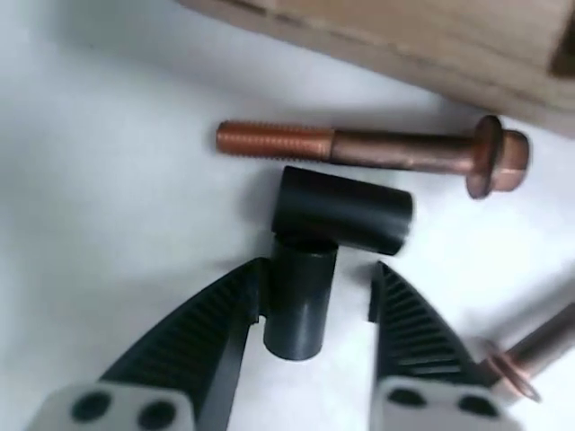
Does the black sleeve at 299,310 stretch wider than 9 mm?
Yes.

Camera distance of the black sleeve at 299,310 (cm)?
The depth is 12.8 cm.

